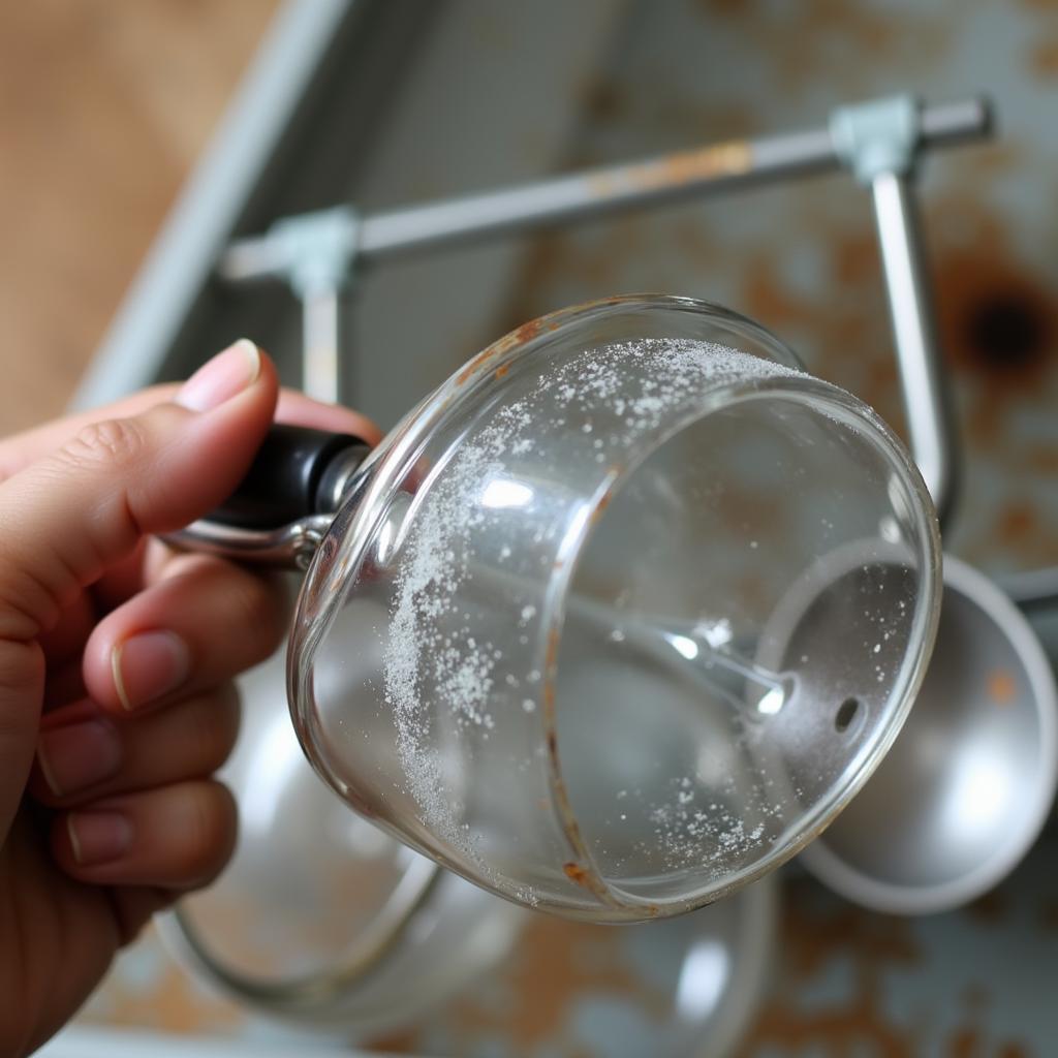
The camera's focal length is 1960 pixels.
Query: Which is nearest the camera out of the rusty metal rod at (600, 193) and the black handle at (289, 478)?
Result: black handle
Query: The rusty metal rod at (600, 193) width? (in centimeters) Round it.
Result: 1
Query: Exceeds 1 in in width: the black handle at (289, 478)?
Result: nope
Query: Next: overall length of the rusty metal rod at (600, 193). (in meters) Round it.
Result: 0.18
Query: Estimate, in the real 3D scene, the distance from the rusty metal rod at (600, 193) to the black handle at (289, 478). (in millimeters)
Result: 170
